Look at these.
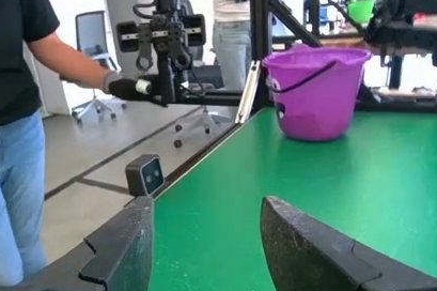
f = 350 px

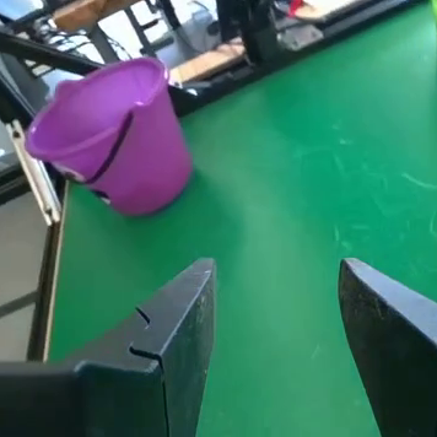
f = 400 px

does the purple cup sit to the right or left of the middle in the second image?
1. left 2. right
1.
